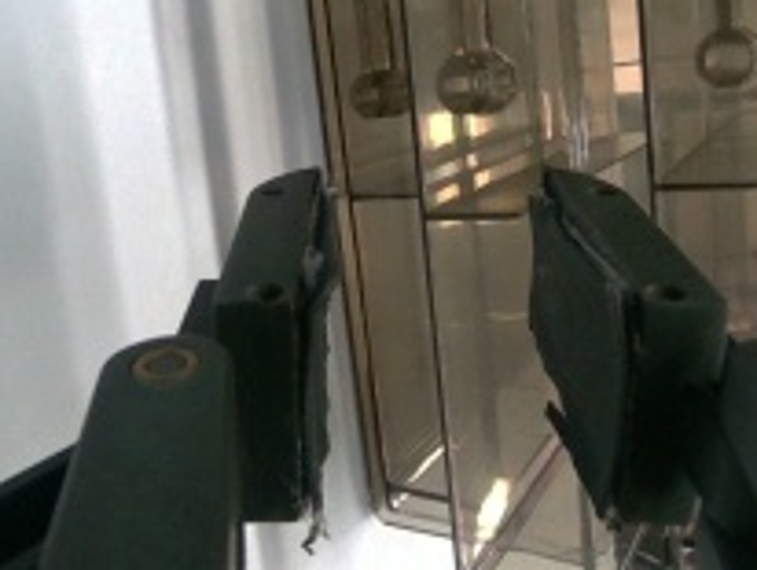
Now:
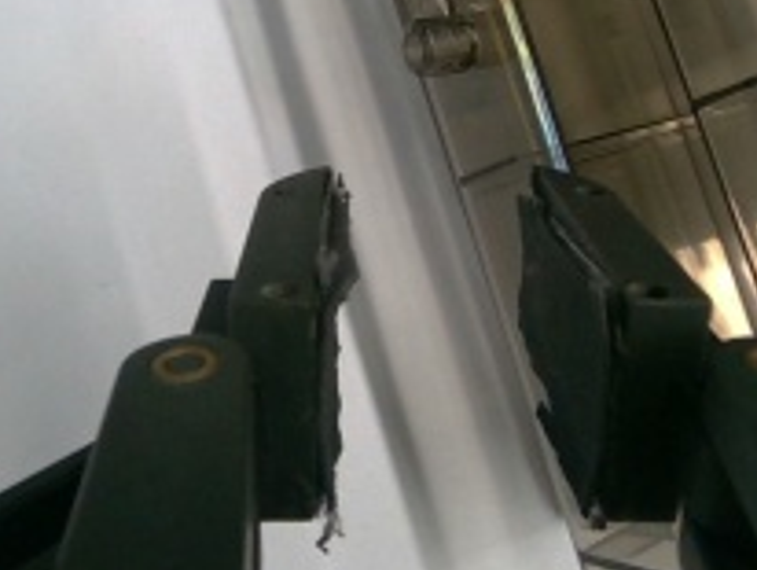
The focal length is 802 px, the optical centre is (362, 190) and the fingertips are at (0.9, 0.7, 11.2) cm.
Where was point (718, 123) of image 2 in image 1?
[673, 210]
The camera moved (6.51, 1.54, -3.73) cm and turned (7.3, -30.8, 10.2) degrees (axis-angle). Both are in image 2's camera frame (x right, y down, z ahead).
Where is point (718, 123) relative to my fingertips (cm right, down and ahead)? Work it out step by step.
In image 1: (673, 210)
Lens distortion: small
With the camera's turn undone = (673, 210) rotated by (-7.3, 30.8, -10.2) degrees = (1403, 215)
Disparity in x = 1403 − 718 = 685 px
Pixels from centre = 1403 − 362 = 1041 px
Depth = (focal length × move right − pixels from centre × move ahead) ÷ disparity = (802 × 6.51 − 1041 × (-3.73)) ÷ 685 = (5221.02 − (-3882.93)) ÷ 685 = 9103.95 ÷ 685 = 13.3 cm
Right of the camera = (x − centre x) × depth ÷ focal length = (718 − 362) × 13.3 ÷ 802 = 5.9 cm
Down from the camera = (y − centre y) × depth ÷ focal length = (123 − 190) × 13.3 ÷ 802 = -1.1 cm
Offset = (right, down, depth) − fingertips = (5.9, -1.1, 13.3) − (0.9, 0.7, 11.2) = (5.0, -1.8, 2.1) cm
Would the fingertips close on that exact spot? no
